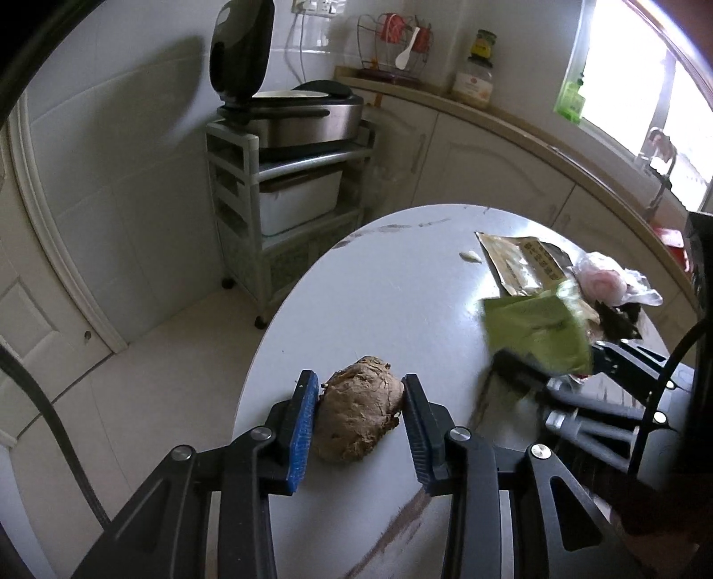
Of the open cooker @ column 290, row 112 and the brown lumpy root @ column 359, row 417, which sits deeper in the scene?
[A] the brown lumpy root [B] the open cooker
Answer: B
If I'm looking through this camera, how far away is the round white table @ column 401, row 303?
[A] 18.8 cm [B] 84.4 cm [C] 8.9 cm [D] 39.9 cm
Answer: A
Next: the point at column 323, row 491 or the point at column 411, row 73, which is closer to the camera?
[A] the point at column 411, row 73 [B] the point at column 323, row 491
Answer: B
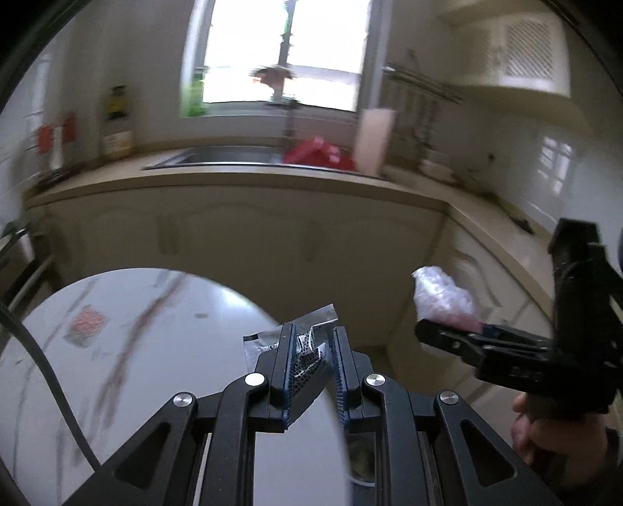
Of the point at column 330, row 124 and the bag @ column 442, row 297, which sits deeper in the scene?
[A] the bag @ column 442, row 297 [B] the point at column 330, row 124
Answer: B
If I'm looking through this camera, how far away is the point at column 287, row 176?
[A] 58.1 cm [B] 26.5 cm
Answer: A
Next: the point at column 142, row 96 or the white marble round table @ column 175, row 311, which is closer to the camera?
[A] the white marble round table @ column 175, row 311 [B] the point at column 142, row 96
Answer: A
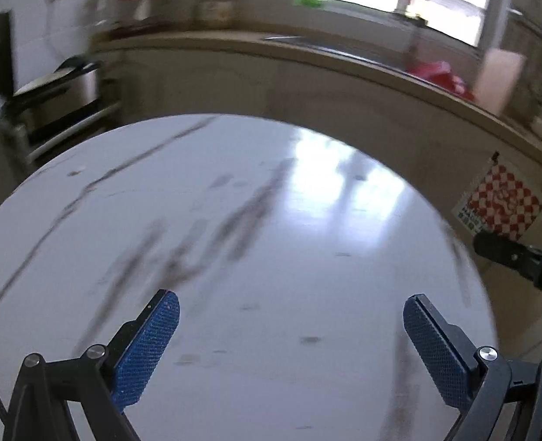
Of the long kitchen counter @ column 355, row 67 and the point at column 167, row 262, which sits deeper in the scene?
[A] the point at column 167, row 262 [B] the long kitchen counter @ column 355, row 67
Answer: B
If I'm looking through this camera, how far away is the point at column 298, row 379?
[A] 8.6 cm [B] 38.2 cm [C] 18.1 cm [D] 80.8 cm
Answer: C
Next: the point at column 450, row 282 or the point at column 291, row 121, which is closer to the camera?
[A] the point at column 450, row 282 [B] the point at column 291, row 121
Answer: A
